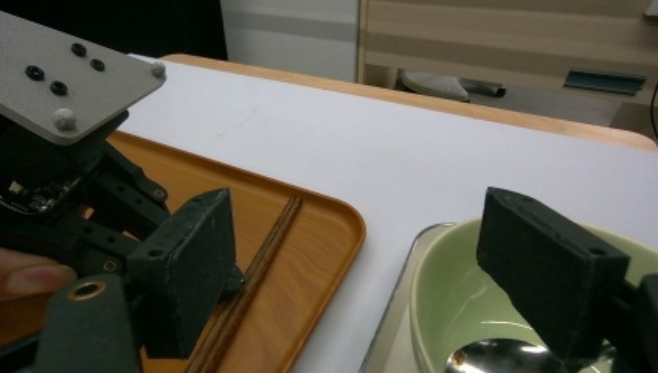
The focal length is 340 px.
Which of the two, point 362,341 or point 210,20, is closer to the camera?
point 362,341

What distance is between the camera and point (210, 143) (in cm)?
34.9

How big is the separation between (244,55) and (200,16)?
34.6 centimetres

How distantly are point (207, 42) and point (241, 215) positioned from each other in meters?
1.409

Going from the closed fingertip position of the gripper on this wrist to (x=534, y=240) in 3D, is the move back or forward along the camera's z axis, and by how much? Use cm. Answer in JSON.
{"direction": "back", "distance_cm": 3.5}

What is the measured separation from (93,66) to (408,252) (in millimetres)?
183

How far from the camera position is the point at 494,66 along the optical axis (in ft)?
4.095

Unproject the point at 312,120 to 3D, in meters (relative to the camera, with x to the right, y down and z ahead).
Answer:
(-0.018, -0.076, 0.391)

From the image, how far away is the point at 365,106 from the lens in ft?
1.382

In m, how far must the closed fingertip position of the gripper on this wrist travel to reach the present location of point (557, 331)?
0.062

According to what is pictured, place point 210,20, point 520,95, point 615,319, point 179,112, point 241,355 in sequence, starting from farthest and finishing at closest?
point 520,95, point 210,20, point 179,112, point 241,355, point 615,319

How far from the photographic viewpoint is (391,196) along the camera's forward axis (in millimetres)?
278

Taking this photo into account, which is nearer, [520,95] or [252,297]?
[252,297]

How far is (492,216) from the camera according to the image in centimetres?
9.3

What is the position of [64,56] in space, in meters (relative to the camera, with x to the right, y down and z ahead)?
(-0.096, -0.047, 0.121)

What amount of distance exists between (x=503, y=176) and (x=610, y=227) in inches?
3.30

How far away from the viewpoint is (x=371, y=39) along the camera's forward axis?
140.5cm

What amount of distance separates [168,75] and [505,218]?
21.86 inches

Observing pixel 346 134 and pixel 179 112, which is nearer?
pixel 346 134

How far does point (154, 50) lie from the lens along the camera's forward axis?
128.7cm

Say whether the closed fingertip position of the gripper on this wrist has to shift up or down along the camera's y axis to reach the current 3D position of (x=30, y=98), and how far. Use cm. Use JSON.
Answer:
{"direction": "up", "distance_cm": 3.4}

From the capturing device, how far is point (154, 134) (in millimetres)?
366

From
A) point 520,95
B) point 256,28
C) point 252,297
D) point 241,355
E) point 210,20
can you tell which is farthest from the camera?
point 520,95

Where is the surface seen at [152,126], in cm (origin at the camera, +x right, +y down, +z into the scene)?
(-20.0, -6.8, 38.2)

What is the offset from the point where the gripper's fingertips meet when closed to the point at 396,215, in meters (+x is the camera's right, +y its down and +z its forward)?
(0.044, 0.016, 0.147)

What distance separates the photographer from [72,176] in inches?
5.95

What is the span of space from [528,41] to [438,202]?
3.888 ft
